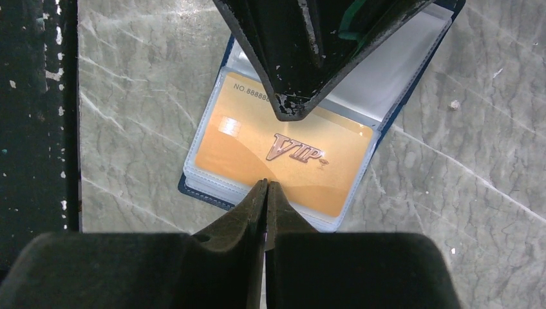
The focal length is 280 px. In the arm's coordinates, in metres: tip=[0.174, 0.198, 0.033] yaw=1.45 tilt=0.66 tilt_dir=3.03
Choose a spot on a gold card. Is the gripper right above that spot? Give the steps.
Gold card: at (257, 145)
Where the gripper would land: (269, 173)
Offset right in the image: about -0.005 m
Offset up in the image: about 0.023 m
Image right, in the arm's axes = (cos(yaw), sin(yaw)) = (cos(1.45), sin(1.45)) = (0.121, 0.993)
Image up, in the arm's axes = (-sin(yaw), cos(yaw)) = (-0.993, 0.121)
Move = offset right * image right + offset up * image up = -0.005 * (0.121, 0.993) + 0.023 * (-0.993, 0.121) = (-0.023, -0.002) m
Goal = tip + move = (0.174, 0.198) + (-0.023, -0.002) = (0.151, 0.196) m
Length of the move = sqrt((-0.023)^2 + (-0.002)^2) = 0.023 m
Lined up (within 0.02 m)? 0.023 >= 0.02, so no
